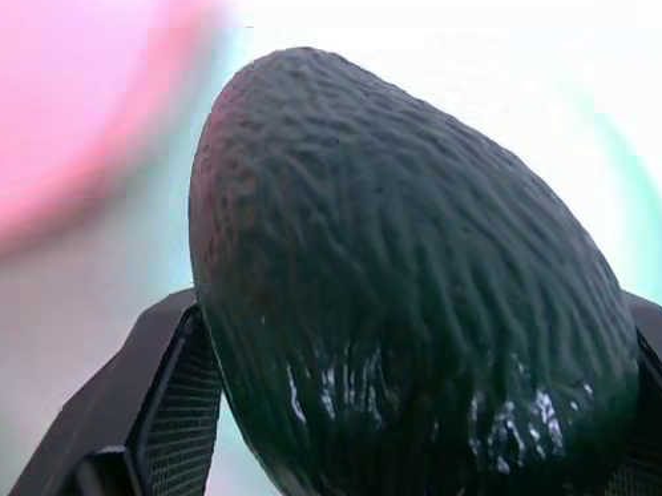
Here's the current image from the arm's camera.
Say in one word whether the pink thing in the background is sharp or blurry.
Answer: Blurry
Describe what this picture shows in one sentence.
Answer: A dark green, bumpy-skinned avocado is held close to the camera between black gripper fingers, with a blurred white, pink and teal background.
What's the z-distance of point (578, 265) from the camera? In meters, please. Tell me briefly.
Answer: I'd estimate 0.063 m.
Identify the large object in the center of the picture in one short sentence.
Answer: It is a dark green avocado.
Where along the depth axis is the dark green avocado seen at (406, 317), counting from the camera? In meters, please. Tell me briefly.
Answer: It's about 0.055 m away.
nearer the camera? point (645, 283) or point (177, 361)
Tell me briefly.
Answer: Point (177, 361) is closer.
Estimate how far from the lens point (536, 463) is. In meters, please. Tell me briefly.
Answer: Estimated at 0.055 m.
